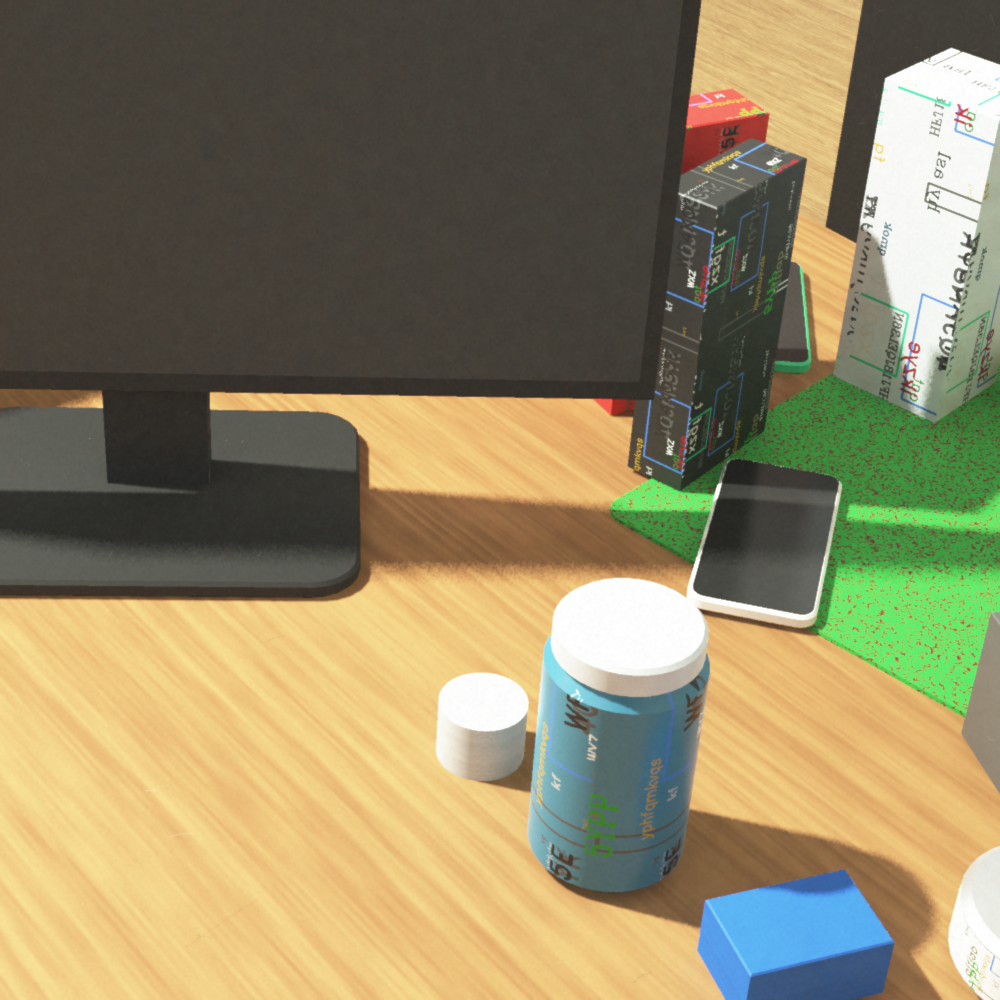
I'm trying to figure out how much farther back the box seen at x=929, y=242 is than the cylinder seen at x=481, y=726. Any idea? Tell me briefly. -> 24.8 cm more distance.
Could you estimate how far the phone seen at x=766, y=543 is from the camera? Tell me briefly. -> Estimated at 109.6 cm.
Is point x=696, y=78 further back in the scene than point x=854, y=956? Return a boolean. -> True
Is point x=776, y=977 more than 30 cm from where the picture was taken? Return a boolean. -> True
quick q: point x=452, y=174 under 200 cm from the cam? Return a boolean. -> True
